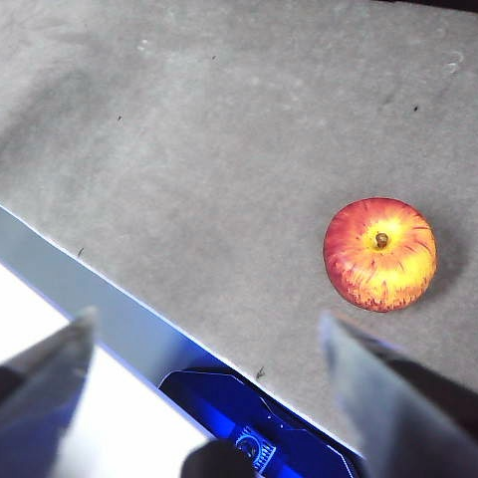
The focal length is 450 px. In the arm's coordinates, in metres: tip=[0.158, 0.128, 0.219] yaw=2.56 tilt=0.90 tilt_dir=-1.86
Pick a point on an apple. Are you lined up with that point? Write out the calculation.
Apple: at (378, 248)
Going straight down, the gripper lands at: (312, 407)
Offset right in the image ≈ 0.059 m
Offset up in the image ≈ 0.084 m
Image right, in the arm's axes = (cos(yaw), sin(yaw)) = (cos(2.56), sin(2.56)) = (-0.836, 0.549)
Image up, in the arm's axes = (-sin(yaw), cos(yaw)) = (-0.549, -0.836)
Move = offset right × image right + offset up × image up = 0.059 × (-0.836, 0.549) + 0.084 × (-0.549, -0.836) = (-0.095, -0.038) m
Target = tip + move = (0.158, 0.128) + (-0.095, -0.038) = (0.063, 0.090) m
Distance to move = √((-0.095)² + (-0.038)²) = 0.102 m
Lined up (within 0.02 m)? 0.102 ≥ 0.02, so no
